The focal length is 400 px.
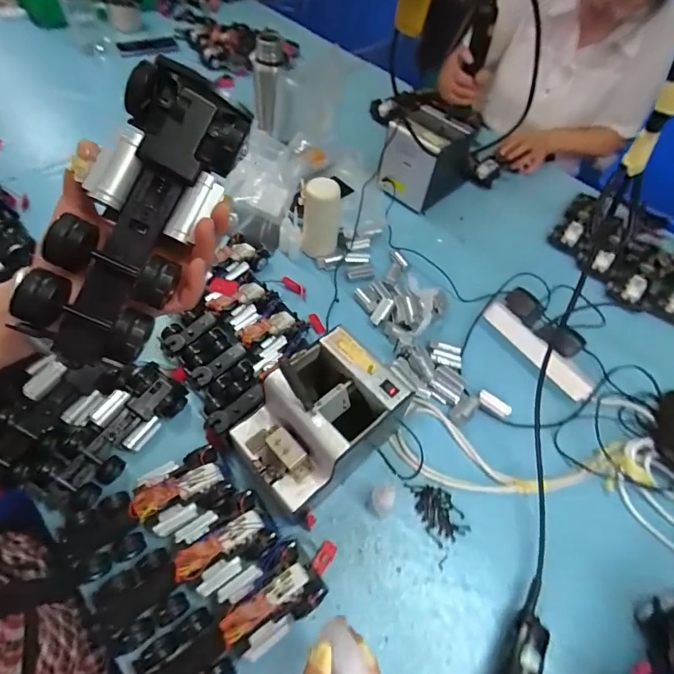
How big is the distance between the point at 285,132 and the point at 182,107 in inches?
31.73

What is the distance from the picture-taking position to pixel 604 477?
1.791 ft

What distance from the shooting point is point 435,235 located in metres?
0.820

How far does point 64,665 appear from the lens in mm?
402

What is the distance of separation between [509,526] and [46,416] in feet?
1.942

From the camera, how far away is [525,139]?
91.4cm

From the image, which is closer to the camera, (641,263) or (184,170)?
(184,170)

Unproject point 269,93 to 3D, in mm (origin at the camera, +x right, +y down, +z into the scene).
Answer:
(-148, -534, 882)

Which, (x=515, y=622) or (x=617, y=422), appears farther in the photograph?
(x=617, y=422)

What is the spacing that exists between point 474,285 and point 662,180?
41.94 inches

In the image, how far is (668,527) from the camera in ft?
1.712

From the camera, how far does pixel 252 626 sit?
395mm

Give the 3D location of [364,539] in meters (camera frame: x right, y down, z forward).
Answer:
(0.034, 0.252, 0.496)

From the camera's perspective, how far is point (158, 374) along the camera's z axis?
54.6 cm

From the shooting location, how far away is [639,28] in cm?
78.3

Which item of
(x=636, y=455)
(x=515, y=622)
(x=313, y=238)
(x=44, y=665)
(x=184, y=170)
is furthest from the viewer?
(x=313, y=238)

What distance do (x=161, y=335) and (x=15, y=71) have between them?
46.70 inches

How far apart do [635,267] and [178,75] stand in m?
0.843

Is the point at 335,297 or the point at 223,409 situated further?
the point at 335,297

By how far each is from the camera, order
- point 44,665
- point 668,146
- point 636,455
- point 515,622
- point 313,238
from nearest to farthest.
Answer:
point 44,665 < point 515,622 < point 636,455 < point 313,238 < point 668,146

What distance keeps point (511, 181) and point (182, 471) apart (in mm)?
882

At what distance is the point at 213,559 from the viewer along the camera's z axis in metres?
0.441

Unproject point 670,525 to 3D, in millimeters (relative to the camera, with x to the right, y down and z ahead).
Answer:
(442, 249, 523)
